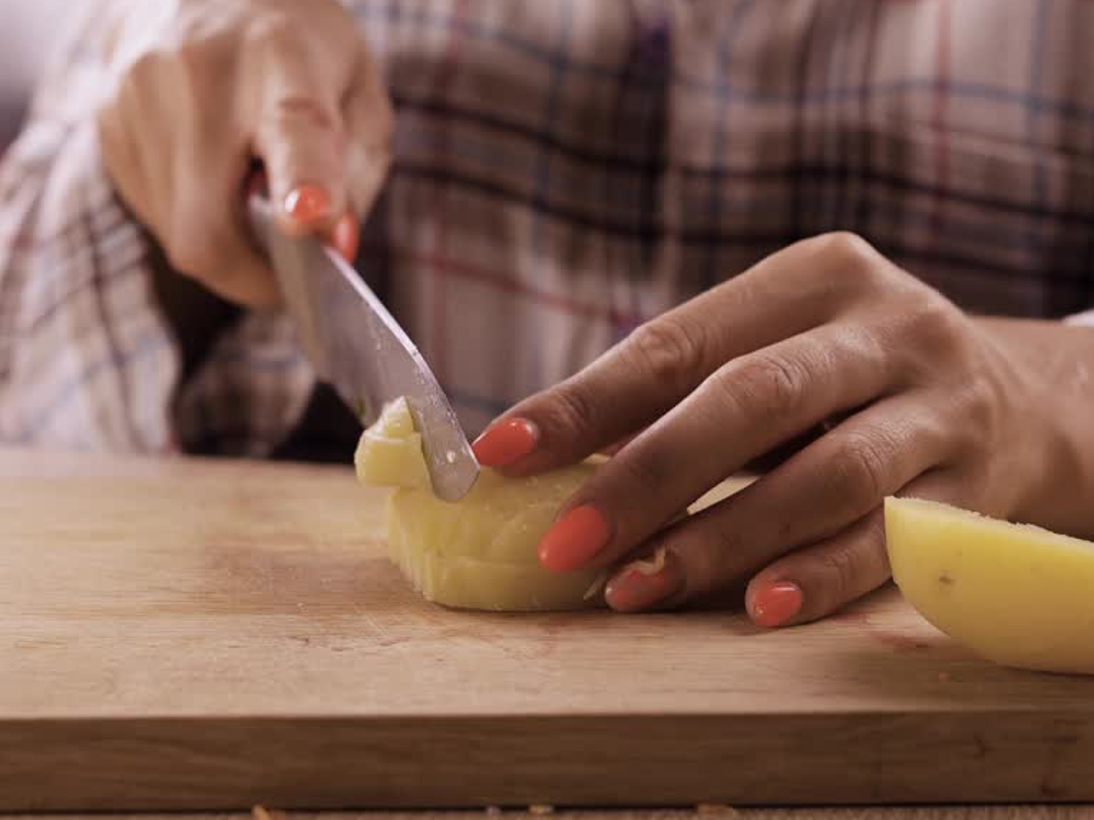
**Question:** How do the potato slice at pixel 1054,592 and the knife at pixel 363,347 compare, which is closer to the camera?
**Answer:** potato slice

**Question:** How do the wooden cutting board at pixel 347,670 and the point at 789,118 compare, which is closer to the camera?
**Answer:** wooden cutting board at pixel 347,670

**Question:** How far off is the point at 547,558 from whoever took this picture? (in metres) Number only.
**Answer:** 0.602

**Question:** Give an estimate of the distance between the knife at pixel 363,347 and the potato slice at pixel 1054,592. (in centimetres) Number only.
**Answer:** 22.3

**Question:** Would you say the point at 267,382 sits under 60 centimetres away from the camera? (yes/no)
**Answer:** No.

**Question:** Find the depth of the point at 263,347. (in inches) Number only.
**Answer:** 39.1

